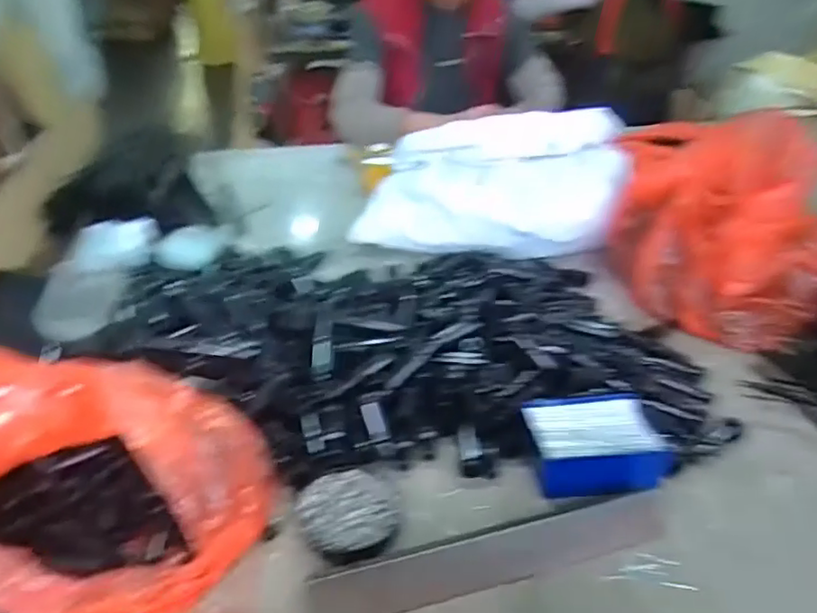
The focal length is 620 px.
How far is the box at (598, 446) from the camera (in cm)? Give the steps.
Edges: (535, 461), (673, 449)
True span ~ 12.2 cm
Span in pixels = sqrt((673 - 535)**2 + (461 - 449)**2) = 139 px
Distance = focal length * true span / span in pixels = 620 * 12.2 / 139 = 54.4 cm
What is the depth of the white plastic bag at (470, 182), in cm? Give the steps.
Edges: (370, 195), (626, 178)
True span ~ 36.2 cm
Span in pixels = sqrt((626 - 370)**2 + (195 - 178)**2) = 257 px
Distance = focal length * true span / span in pixels = 620 * 36.2 / 257 = 87.3 cm
